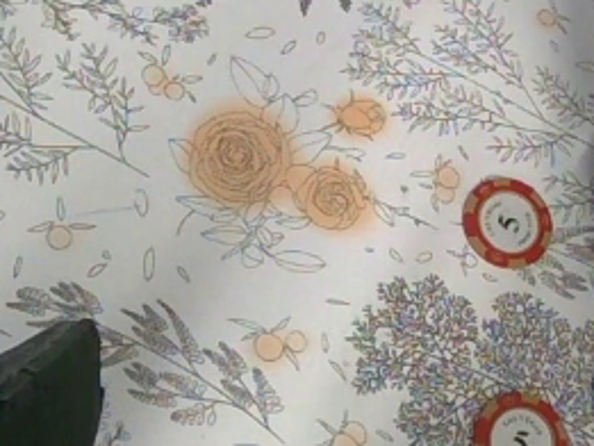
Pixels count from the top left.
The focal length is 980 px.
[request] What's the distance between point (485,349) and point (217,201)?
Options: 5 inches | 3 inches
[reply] 5 inches
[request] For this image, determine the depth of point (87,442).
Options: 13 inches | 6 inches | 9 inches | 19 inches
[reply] 6 inches
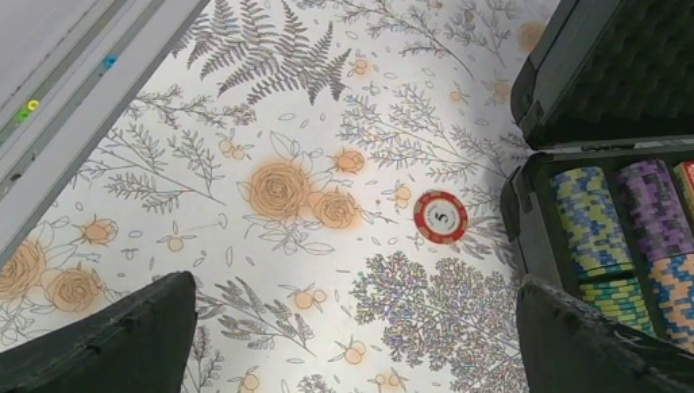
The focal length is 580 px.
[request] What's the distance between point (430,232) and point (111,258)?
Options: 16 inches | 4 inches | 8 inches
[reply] 8 inches
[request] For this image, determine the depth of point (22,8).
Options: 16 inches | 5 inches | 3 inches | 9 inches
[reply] 16 inches
